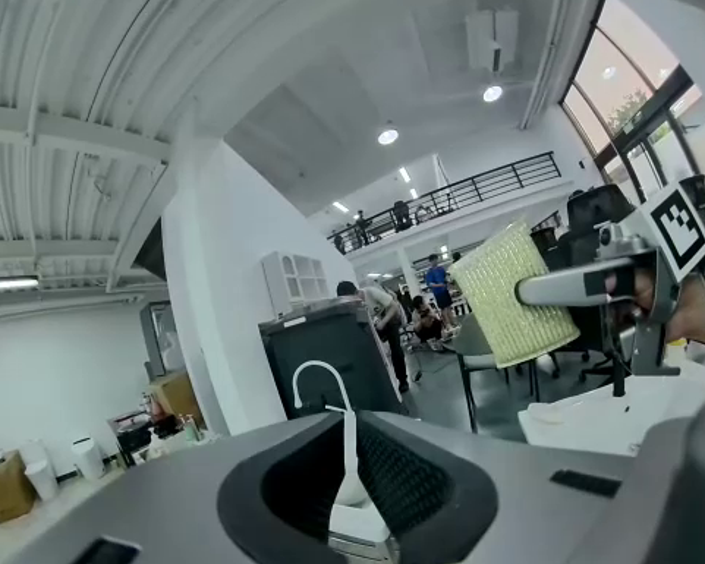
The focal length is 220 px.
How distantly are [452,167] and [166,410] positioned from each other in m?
7.838

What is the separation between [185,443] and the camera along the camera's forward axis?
3.201ft

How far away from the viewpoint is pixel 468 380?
1310 mm

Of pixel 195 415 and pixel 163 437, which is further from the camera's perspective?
pixel 195 415

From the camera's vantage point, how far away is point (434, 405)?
174.1 cm

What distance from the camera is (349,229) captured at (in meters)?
6.788

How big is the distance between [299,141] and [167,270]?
5521 millimetres

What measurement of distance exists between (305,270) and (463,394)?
235.4cm

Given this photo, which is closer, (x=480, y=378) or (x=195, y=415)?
(x=195, y=415)

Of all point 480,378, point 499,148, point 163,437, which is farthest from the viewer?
point 499,148

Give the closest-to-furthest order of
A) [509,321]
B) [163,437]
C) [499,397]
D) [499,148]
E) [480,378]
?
[509,321] → [163,437] → [499,397] → [480,378] → [499,148]

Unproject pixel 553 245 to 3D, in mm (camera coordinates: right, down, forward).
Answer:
(1495, -311, 1333)

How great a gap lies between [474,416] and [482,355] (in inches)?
18.32

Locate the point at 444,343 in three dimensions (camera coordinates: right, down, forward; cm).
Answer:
(147.3, 95.9, 327.7)

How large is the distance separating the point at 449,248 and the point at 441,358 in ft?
14.000

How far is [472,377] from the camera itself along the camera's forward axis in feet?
6.586

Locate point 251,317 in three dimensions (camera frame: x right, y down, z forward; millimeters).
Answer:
(-536, 180, 1099)

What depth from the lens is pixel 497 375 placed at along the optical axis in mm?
1801

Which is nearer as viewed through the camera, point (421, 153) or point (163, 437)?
point (163, 437)

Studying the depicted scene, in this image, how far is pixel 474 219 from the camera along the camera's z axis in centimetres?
569.4

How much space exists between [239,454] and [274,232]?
10.466 feet

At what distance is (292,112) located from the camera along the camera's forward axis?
15.204 feet

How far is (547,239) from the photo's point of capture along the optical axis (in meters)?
1.357
